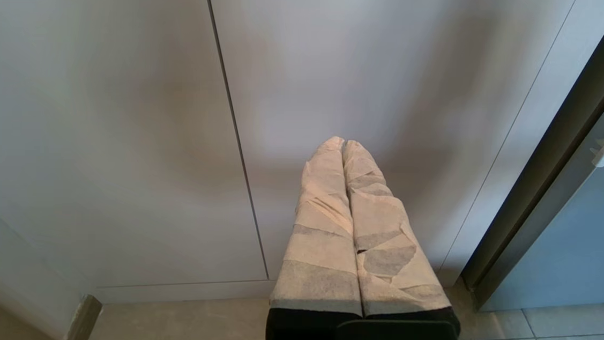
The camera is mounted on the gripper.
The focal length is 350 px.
Query: What distance separates pixel (83, 331) from the camera (mm)? Just the number.
Result: 905
Query: Which is at less depth: pixel (276, 259) or pixel (230, 37)?
Result: pixel (230, 37)
Query: Is the camera more than 360mm away from pixel (0, 198)? (Y/N)
Result: Y.
